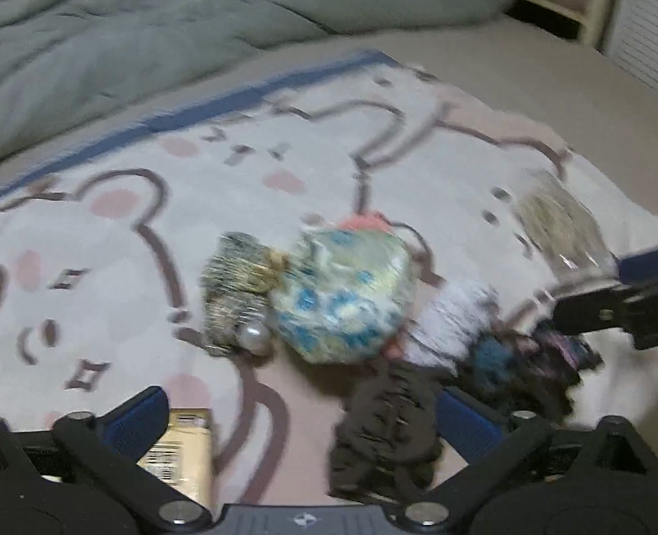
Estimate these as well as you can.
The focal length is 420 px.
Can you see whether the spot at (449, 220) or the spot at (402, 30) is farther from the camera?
The spot at (402, 30).
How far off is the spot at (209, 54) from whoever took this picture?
Approx. 23.7 inches.
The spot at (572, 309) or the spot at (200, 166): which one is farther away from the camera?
The spot at (200, 166).
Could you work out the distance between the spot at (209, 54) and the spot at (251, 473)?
Approx. 24.6 inches.
